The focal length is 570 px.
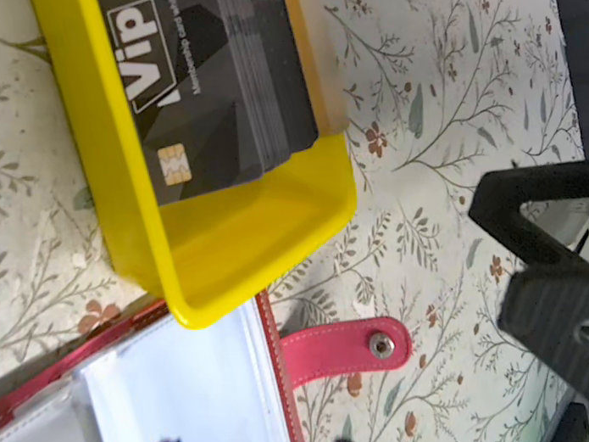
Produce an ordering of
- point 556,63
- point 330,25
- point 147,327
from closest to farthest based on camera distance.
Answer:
point 147,327
point 330,25
point 556,63

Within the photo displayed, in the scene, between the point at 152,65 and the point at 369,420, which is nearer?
the point at 152,65

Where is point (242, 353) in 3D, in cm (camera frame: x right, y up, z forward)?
(-2.0, -4.4, 21.6)

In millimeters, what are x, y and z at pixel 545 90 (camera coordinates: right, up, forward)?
(223, 113, 524)

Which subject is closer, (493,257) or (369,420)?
(369,420)

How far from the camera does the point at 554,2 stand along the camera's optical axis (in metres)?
0.562

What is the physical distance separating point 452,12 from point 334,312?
0.738ft

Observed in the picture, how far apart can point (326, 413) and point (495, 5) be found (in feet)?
1.088

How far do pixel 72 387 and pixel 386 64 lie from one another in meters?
0.232

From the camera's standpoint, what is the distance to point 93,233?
181 millimetres

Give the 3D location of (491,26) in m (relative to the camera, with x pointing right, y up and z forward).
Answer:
(0.150, 0.141, 0.439)

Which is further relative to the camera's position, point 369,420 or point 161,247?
point 369,420

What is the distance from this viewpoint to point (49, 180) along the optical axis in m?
0.169

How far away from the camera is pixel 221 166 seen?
17.4cm

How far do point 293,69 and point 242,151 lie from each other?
0.115 ft

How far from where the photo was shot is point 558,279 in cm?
13.2

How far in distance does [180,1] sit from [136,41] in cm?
1.7

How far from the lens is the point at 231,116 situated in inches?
6.68

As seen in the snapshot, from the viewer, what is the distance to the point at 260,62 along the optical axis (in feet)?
0.575

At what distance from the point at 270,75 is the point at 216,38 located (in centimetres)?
2.3

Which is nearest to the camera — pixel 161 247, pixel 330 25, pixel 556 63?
pixel 161 247

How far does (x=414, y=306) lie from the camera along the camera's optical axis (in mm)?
333

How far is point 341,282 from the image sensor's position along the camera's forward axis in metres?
0.282
